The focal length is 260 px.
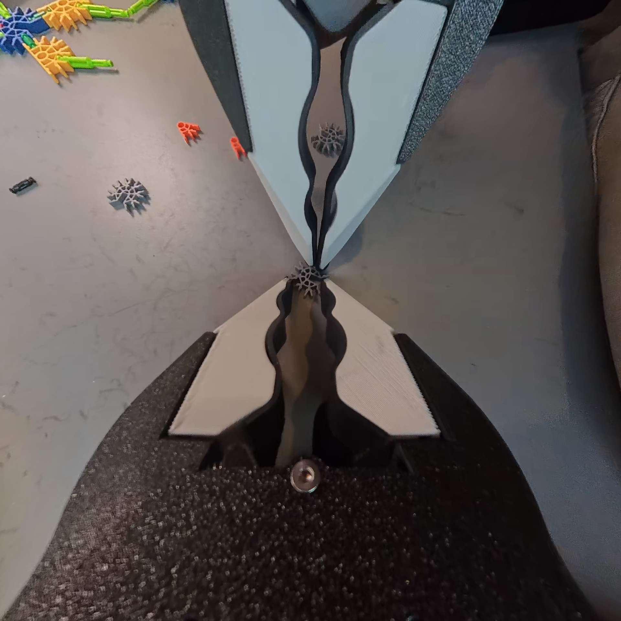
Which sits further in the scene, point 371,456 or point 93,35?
point 93,35

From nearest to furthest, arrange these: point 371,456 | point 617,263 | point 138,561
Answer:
1. point 138,561
2. point 371,456
3. point 617,263

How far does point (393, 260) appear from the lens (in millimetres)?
160

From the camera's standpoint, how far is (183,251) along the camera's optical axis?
0.159m

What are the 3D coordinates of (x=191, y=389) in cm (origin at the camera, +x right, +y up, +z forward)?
(-3.4, -2.3, 7.4)

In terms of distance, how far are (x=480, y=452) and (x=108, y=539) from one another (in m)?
0.076

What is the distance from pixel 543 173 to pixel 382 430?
21.5 centimetres

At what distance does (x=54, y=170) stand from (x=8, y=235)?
0.164 ft

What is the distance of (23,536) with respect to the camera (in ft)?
0.406

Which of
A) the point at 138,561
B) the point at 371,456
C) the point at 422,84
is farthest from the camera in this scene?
the point at 422,84

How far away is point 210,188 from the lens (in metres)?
0.169

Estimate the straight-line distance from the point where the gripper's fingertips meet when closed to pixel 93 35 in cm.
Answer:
25.8

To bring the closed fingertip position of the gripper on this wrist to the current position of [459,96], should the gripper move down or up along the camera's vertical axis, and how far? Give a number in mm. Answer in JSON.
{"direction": "up", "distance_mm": 141}

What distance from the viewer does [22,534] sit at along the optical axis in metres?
0.124

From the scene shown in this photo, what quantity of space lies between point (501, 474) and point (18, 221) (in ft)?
0.860

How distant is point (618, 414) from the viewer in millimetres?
140

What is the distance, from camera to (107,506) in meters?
0.051

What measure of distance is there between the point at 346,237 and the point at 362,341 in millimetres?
63

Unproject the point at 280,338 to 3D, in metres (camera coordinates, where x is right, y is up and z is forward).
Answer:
(-0.013, -0.012, 0.110)

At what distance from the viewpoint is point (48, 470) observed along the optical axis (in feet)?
0.427

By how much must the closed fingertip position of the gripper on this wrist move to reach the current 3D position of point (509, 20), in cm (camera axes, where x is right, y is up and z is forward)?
(15.0, 20.4, 4.4)

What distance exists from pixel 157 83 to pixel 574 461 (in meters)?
0.349

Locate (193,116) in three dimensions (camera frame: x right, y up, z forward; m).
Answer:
(-0.081, 0.135, 0.182)

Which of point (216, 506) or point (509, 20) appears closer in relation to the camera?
point (216, 506)

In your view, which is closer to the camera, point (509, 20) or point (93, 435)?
point (93, 435)

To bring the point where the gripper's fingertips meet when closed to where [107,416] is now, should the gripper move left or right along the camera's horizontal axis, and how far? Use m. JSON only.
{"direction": "left", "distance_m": 0.106}

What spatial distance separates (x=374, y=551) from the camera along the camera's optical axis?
0.043m
